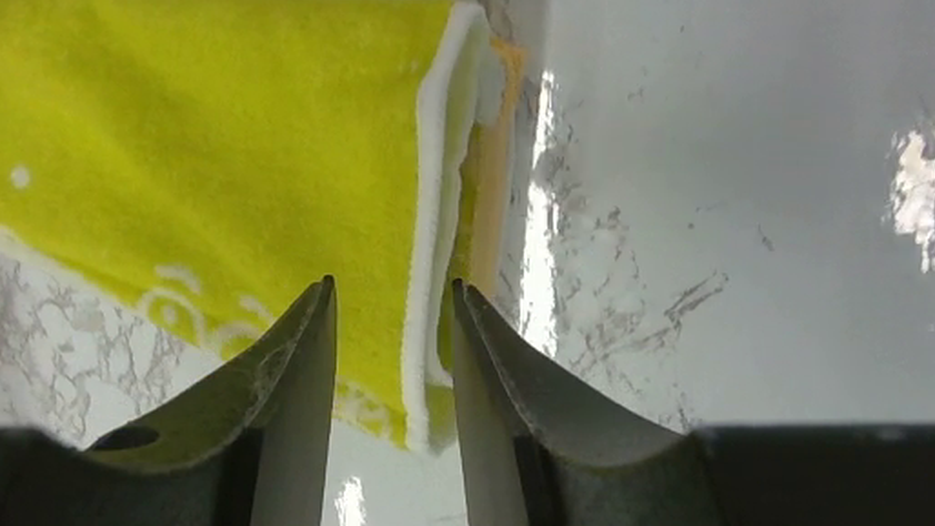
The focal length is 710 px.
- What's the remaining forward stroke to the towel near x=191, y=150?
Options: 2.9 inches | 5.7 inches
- 2.9 inches
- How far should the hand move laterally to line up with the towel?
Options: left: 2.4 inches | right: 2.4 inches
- left: 2.4 inches
